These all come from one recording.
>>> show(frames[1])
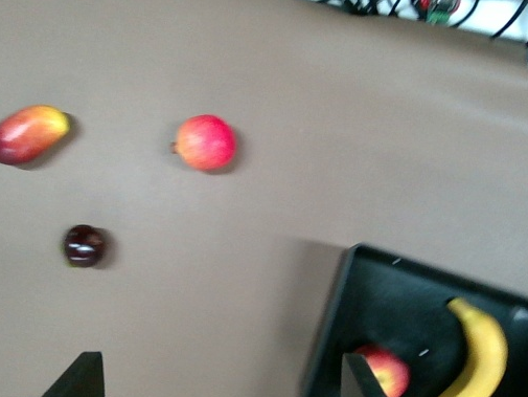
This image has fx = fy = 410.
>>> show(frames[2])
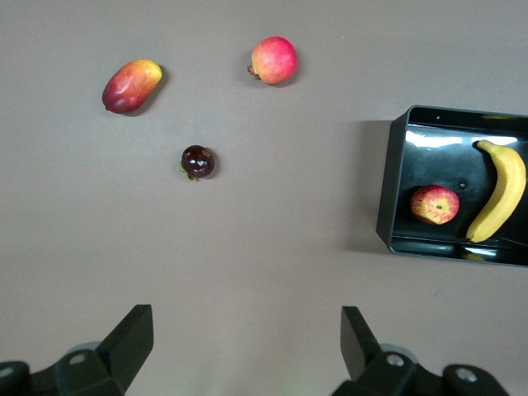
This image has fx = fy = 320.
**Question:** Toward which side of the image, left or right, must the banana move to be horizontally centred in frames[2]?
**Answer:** left

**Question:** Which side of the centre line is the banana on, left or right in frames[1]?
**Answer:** right

